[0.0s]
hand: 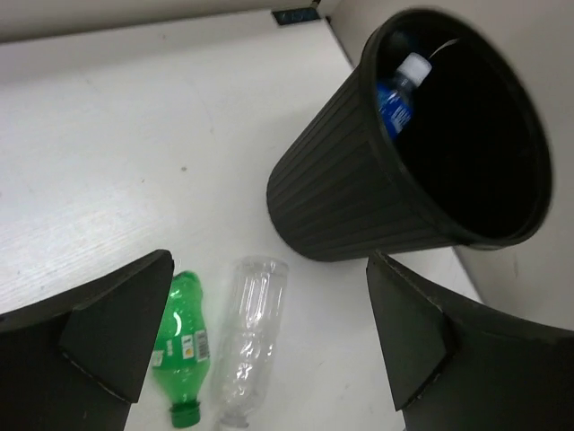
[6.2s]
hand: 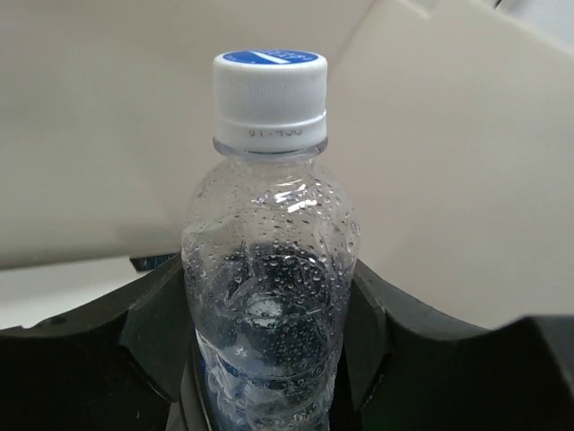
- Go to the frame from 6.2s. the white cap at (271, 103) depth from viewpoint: 8.7 centimetres
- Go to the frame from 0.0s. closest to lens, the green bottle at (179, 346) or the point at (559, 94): the green bottle at (179, 346)
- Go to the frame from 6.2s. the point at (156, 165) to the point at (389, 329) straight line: 44.8 centimetres
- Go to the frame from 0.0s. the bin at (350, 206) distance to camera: 34.0 centimetres
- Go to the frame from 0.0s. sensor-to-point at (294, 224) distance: 45.1 centimetres
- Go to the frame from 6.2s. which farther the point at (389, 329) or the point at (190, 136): the point at (190, 136)
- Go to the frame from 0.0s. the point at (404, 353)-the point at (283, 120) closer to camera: the point at (404, 353)
